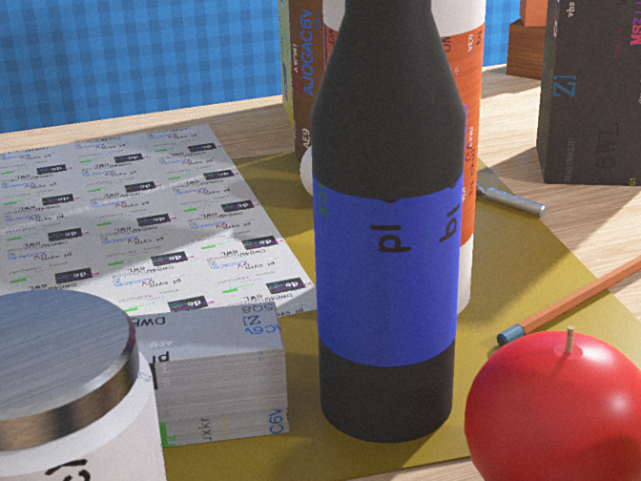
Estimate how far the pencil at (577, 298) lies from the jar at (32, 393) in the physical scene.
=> 304 mm
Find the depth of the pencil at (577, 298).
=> 488 mm
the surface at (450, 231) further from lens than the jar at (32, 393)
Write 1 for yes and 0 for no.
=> 1
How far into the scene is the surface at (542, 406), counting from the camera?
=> 326 mm
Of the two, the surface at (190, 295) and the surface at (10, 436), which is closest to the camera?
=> the surface at (10, 436)
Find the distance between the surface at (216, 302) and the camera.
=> 507 mm
